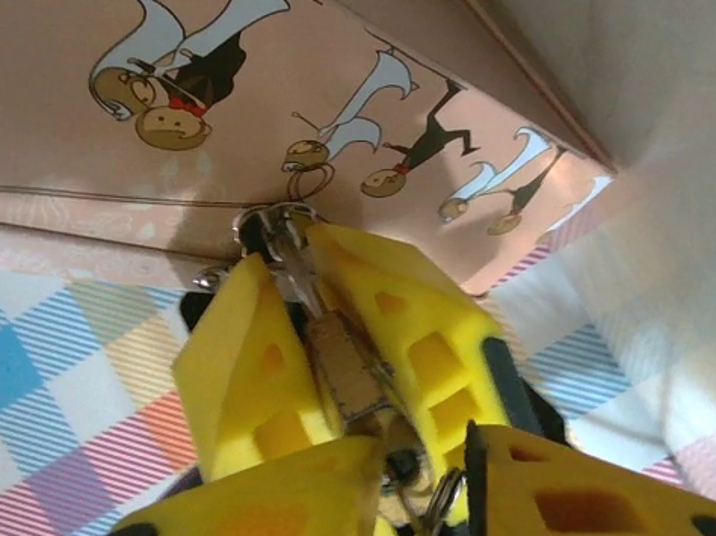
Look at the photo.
Moving the gripper left: does that take it toward the silver shackle seen at 272,233?
(A) Yes
(B) No
(A) Yes

Taking the key seen at 404,462 as reference, does the silver shackle seen at 272,233 lie to the right or left of it in the picture?
(A) left
(B) right
(A) left

is the robot hand on the right or left of the padlock seen at 348,369 in this shot?
(A) right
(B) left
(A) right

Which vertical direction in the image takes the gripper toward the silver shackle seen at 272,233, down or up?
(A) up
(B) down
(A) up

For the padlock seen at 348,369 to reach the key seen at 404,462, which vertical direction in the image does it need to move?
(A) up
(B) down
(B) down

Moving the gripper 2.6 cm ahead, are its fingertips carried past the silver shackle seen at 272,233?
(A) Yes
(B) No
(B) No

